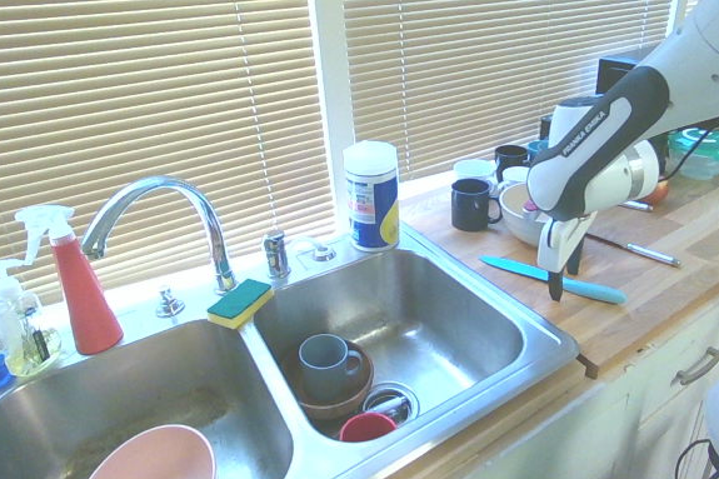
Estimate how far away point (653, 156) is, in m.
0.655
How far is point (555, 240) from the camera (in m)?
0.751
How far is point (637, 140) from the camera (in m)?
0.536
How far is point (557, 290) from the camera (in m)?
0.841
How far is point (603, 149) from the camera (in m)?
0.556
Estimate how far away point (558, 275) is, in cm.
81.8
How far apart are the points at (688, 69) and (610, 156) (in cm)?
12.0
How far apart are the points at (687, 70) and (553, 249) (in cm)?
35.1
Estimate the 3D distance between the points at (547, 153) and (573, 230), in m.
0.216
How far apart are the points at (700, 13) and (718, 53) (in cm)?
4.2
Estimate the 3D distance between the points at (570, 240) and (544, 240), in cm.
6.1
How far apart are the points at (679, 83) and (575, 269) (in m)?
0.502
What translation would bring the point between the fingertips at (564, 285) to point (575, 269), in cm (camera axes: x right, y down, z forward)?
2.7, -2.6, 1.8
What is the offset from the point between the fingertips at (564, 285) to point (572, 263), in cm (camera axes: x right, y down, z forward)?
2.0, -3.8, 1.7
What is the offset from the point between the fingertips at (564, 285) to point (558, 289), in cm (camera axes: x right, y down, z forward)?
-3.0, -0.5, -5.5
